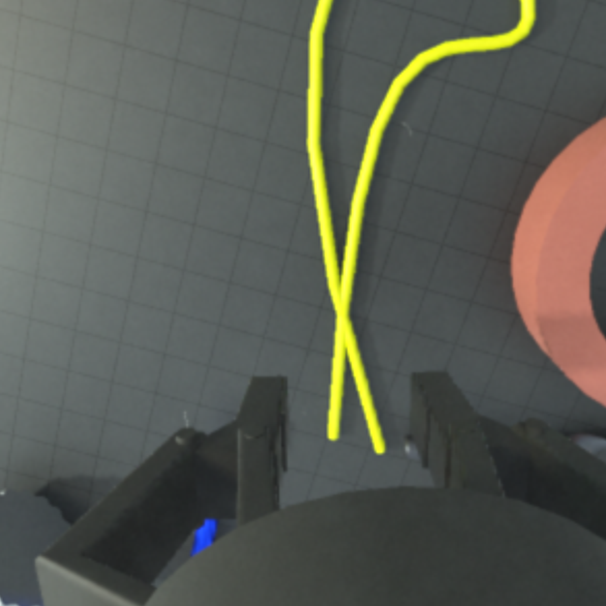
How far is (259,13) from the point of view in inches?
7.10

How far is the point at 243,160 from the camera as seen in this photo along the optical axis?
0.196 m

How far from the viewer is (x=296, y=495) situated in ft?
0.789

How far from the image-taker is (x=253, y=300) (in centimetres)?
21.3

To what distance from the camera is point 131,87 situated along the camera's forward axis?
189 millimetres

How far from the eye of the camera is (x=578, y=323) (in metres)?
0.187

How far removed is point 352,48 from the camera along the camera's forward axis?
0.601 ft

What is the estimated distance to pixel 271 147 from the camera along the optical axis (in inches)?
7.65

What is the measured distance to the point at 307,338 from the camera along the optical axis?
8.55 inches
